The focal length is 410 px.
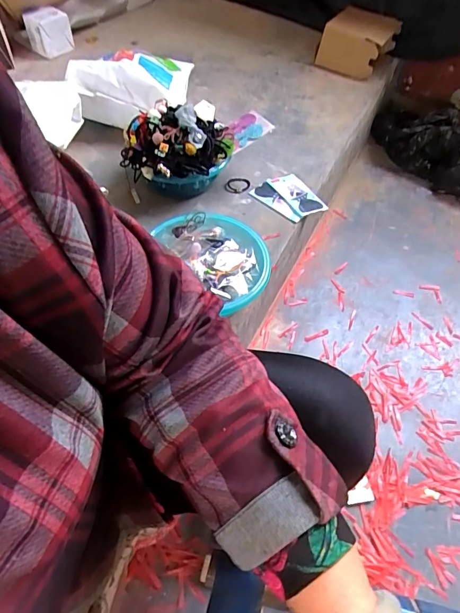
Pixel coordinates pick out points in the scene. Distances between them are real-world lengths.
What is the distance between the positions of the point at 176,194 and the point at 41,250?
2.428ft

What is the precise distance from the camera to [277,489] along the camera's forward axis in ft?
0.80

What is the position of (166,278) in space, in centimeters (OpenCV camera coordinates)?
(-4.4, -1.9, 28.0)

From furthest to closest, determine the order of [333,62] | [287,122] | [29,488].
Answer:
[333,62], [287,122], [29,488]

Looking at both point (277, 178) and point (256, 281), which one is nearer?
point (256, 281)

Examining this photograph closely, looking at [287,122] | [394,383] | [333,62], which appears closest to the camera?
[394,383]

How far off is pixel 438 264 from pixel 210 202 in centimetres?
61.8

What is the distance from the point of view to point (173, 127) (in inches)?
31.62

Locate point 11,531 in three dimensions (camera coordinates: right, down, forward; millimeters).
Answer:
(-107, 110, 199)

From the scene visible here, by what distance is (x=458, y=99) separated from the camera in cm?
139.1

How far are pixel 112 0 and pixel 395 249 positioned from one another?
146.6 centimetres

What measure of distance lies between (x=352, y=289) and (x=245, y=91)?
2.196ft

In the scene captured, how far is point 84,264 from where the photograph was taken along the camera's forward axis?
208mm

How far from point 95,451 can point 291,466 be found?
12.6cm

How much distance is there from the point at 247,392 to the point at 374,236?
955 mm

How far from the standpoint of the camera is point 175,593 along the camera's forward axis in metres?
0.64

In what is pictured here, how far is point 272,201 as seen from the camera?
912 mm

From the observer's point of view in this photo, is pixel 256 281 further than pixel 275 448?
Yes

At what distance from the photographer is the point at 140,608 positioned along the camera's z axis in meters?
0.62

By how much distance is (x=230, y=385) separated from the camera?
286mm

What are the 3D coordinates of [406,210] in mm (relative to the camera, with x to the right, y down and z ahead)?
(513, -278, 1188)

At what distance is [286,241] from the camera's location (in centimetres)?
82.5

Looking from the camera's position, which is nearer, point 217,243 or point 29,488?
point 29,488
